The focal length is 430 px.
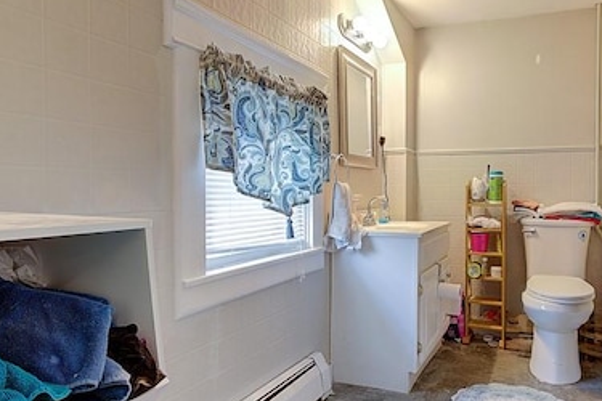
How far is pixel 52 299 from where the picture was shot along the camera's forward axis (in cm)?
78

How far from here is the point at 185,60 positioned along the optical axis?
154 cm

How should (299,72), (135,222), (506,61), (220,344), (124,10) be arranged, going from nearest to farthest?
(135,222), (124,10), (220,344), (299,72), (506,61)

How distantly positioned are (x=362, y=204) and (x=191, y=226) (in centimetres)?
146

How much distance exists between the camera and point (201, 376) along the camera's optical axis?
5.25ft

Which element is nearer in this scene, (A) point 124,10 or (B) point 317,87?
(A) point 124,10

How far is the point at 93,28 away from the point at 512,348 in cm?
280

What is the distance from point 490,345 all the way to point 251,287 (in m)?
1.86

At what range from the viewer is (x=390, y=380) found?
7.31 feet

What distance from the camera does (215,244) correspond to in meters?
1.73

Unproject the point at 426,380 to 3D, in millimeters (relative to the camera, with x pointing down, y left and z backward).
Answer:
(1013, -708, -2295)

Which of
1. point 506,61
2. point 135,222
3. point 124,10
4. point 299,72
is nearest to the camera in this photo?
point 135,222

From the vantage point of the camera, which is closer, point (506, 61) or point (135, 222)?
point (135, 222)

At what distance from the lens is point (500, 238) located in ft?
9.21

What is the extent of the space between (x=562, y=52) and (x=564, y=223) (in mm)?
1271

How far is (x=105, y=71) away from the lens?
4.30ft

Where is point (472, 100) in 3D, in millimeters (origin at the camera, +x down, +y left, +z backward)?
(-777, -1339, -3149)

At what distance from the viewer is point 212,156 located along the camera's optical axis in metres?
1.57

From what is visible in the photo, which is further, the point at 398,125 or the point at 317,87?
the point at 398,125

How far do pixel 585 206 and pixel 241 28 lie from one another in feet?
7.64

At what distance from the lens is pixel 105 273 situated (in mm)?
942

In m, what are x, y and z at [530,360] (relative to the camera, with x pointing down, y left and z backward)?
(0.98, -1.40, -2.40)

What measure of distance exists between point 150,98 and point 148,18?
25 cm
